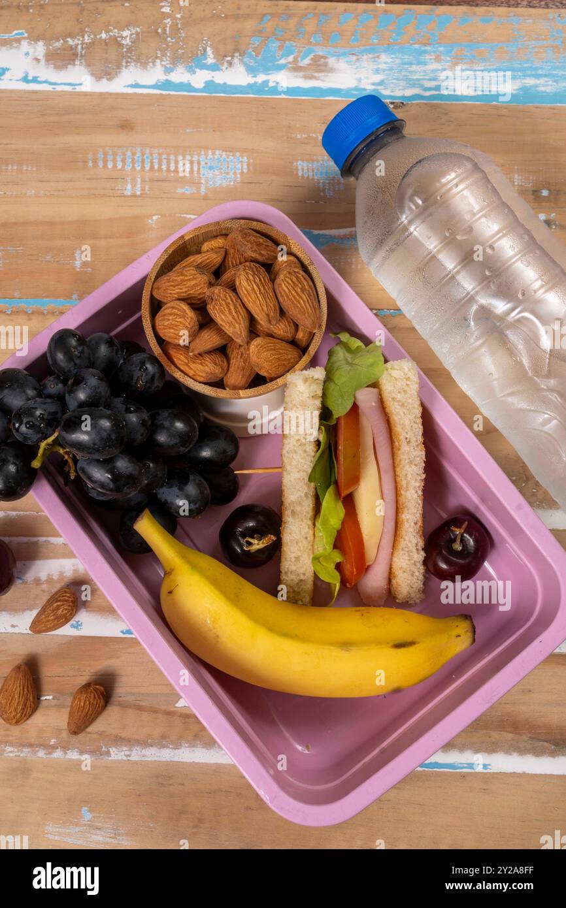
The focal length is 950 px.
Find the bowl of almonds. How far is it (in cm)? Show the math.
Pixel: (234, 314)
Edges: (233, 426), (236, 220)
Size in pixels = √((236 - 233)² + (426 - 220)²) = 206 px
Physical size ≈ 8.1 cm
Distance = focal length × physical size / size in pixels = 950 × 8.1 / 206 = 37.4 cm
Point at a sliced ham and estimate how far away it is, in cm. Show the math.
Pixel: (384, 460)
Edges: (375, 388), (381, 604)
Size in pixels = √((381 - 375)² + (604 - 388)²) = 216 px
Physical size ≈ 9.0 cm
Distance = focal length × physical size / size in pixels = 950 × 9.0 / 216 = 39.6 cm
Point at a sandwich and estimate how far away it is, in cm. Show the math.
Pixel: (353, 479)
Edges: (353, 340), (361, 601)
Size in pixels = √((361 - 353)² + (601 - 340)²) = 261 px
Physical size ≈ 10.8 cm
Distance = focal length × physical size / size in pixels = 950 × 10.8 / 261 = 39.3 cm
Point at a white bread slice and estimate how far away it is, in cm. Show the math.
Pixel: (405, 477)
Edges: (402, 360), (410, 603)
Size in pixels = √((410 - 402)² + (603 - 360)²) = 243 px
Physical size ≈ 10.1 cm
Distance = focal length × physical size / size in pixels = 950 × 10.1 / 243 = 39.5 cm
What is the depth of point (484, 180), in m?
0.425
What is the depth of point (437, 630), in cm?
38.1
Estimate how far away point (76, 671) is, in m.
0.417
